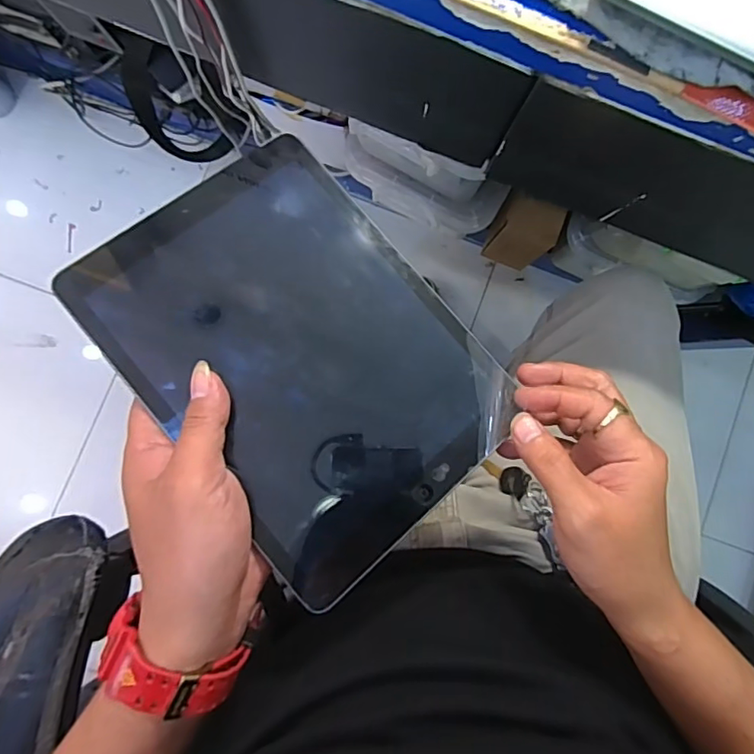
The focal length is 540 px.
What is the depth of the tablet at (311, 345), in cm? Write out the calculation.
Edges: (168, 202), (420, 521)
Actual size ≈ 23.6 cm
Size in the image = √((420 − 168)² + (521 − 202)²) = 407 px
Depth = focal length × actual size ÷ size in the image = 540 × 23.6 ÷ 407 = 31.3 cm
